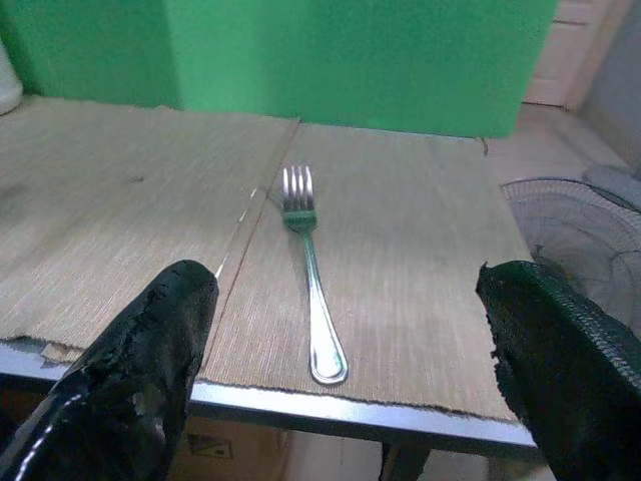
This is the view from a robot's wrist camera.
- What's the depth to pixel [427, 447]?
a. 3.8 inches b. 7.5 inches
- b.
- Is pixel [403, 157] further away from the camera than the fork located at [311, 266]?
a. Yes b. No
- a.
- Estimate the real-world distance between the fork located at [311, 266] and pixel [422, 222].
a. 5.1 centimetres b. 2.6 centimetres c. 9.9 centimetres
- c.
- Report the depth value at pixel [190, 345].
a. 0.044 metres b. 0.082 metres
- b.
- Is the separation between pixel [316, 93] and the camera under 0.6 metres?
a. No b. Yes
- b.
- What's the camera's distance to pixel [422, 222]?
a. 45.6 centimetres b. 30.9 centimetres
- b.
